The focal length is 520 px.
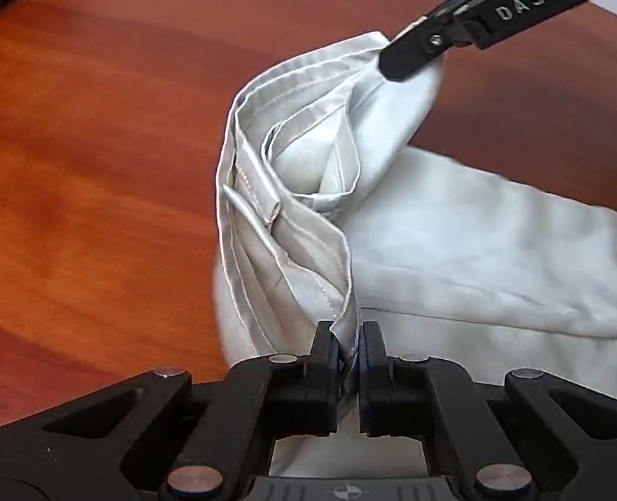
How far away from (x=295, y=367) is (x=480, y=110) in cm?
35.8

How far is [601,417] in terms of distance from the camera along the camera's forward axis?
0.251ft

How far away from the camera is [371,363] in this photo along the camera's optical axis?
117 mm

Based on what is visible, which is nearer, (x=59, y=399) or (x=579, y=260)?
(x=59, y=399)

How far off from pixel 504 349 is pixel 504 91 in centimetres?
26.2

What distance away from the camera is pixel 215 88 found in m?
0.370

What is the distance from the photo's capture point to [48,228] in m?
0.282

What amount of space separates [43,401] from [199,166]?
0.173 meters

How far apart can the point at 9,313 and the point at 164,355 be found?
0.088m

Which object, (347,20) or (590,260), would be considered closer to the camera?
(590,260)

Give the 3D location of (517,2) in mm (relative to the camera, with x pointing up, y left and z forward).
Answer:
(93, -77, 171)

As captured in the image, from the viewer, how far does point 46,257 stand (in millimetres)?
272

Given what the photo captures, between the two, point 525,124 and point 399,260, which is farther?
point 525,124

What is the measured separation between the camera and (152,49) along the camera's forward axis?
379mm

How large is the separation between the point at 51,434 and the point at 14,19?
0.429m

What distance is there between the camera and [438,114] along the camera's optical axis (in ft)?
1.294

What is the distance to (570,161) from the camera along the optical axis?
402 mm

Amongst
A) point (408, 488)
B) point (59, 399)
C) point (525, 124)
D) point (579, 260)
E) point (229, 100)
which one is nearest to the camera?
point (408, 488)

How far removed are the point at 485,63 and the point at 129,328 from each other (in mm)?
381

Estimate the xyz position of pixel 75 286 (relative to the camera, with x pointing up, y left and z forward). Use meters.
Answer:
(-0.021, 0.128, 0.270)

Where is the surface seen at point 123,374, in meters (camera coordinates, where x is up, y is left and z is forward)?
(-0.064, 0.095, 0.253)

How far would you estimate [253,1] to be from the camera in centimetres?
44.1

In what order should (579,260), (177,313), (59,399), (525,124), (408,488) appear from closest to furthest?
(408,488)
(59,399)
(177,313)
(579,260)
(525,124)
